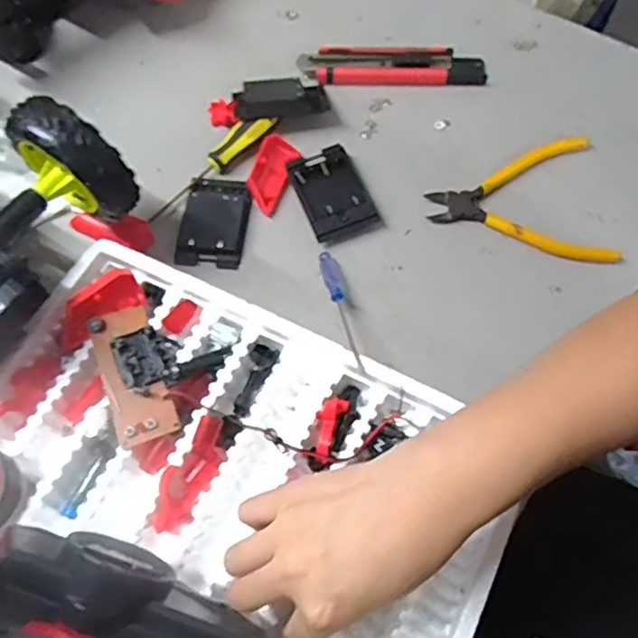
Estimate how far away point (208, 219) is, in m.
0.493
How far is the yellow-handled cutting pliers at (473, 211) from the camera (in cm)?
50.0
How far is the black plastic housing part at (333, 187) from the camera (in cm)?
50.9
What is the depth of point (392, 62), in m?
0.549
